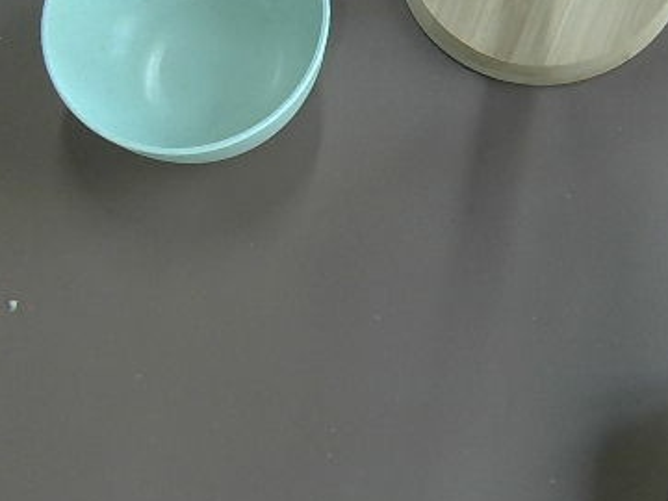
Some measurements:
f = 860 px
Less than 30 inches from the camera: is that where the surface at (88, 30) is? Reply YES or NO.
YES

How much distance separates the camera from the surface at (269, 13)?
17.3 inches

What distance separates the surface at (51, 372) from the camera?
16.8 inches

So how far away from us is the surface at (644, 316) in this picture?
16.0 inches

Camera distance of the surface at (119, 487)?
16.1 inches

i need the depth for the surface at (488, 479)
15.5 inches

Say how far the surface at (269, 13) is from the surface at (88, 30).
3.5 inches

